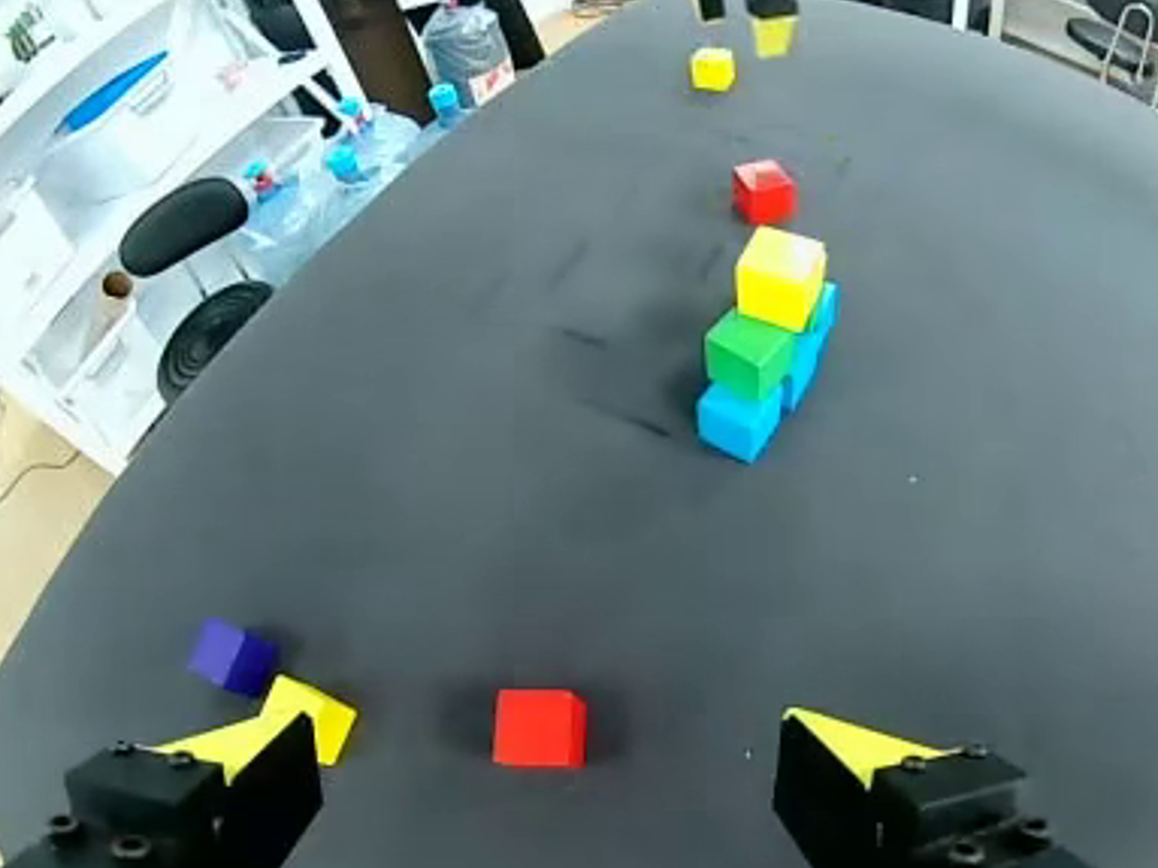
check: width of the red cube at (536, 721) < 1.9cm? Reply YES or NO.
NO
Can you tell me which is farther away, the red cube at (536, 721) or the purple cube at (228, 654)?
The farther one is the purple cube.
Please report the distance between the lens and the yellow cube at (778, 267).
Roughly 24cm.
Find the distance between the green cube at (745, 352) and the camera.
Its depth is about 26cm.
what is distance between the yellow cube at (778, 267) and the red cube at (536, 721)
21cm or so.
